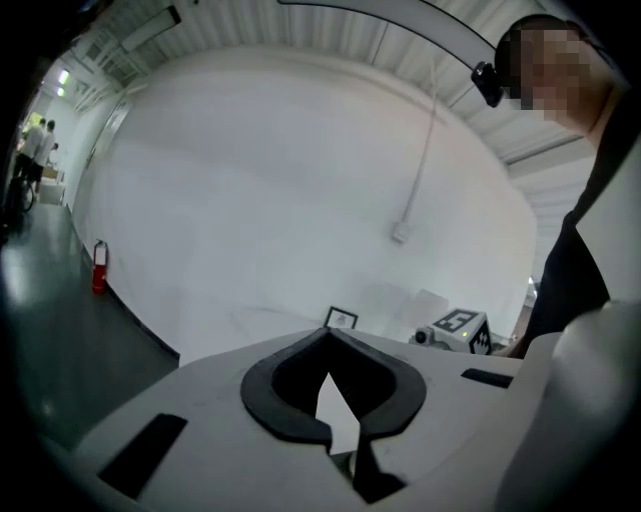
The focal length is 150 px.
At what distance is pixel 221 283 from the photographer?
2.208ft

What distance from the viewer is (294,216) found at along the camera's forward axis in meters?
0.69

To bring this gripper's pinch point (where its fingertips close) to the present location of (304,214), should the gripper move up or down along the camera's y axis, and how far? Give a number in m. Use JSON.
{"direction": "up", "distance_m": 0.244}

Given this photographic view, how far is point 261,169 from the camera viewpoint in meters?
0.66

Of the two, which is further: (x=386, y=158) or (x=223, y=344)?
(x=386, y=158)

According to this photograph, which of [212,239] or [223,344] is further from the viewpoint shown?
[212,239]

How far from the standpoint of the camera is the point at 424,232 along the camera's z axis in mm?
735

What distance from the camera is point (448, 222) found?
0.74m

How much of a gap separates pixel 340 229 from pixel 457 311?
57.8cm

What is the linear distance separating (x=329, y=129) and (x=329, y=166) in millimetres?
235

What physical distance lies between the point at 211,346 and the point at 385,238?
2.614ft

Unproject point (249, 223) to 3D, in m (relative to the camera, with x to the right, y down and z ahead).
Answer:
(-0.355, -0.151, 0.674)

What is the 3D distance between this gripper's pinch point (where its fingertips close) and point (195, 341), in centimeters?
42.2

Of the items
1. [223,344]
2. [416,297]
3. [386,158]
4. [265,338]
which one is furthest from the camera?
[386,158]

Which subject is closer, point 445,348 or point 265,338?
point 445,348

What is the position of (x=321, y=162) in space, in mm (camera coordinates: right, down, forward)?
(-15, -460, 681)

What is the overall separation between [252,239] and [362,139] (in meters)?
0.77

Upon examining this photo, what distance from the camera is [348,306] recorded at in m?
0.72

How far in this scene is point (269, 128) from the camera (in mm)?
651

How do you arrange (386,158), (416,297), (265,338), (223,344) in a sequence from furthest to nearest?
(386,158)
(416,297)
(265,338)
(223,344)

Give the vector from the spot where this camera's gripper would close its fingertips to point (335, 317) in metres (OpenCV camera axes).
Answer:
(0.045, 0.250, 0.590)

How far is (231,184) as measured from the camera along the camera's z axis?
25.83 inches

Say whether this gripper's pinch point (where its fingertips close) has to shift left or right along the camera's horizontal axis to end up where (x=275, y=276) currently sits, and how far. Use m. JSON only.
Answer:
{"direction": "left", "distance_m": 0.235}

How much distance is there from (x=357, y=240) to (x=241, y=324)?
59.6 centimetres

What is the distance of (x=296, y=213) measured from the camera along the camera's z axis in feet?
2.26

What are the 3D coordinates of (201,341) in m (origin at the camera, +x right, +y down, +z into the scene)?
(-0.323, 0.230, 0.303)

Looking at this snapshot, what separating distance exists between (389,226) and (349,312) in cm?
47.7
